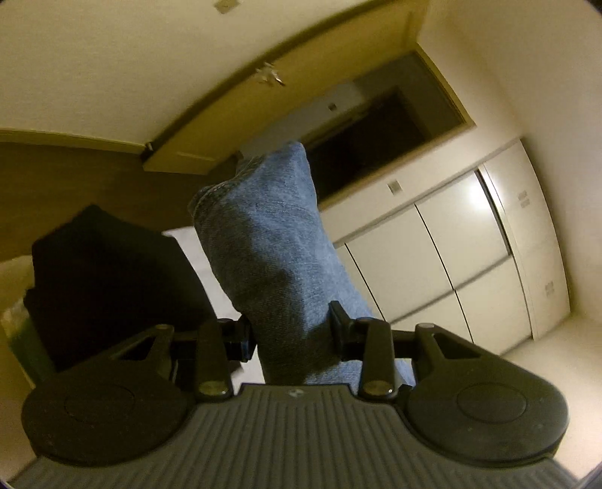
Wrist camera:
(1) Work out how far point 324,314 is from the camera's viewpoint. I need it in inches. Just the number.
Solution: 4.9
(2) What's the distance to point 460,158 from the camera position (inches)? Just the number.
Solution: 78.5
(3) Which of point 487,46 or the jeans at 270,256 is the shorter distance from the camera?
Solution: jeans at 270,256
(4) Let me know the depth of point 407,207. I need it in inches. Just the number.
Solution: 84.7
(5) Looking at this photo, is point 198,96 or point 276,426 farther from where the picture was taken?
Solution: point 198,96
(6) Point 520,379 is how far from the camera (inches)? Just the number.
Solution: 2.0
